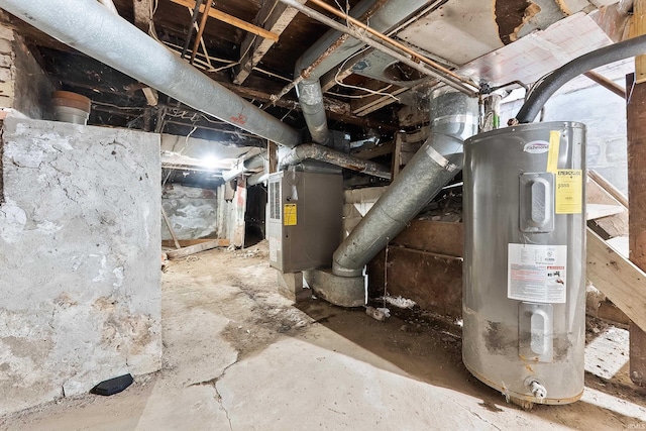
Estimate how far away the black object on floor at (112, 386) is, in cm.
152.3
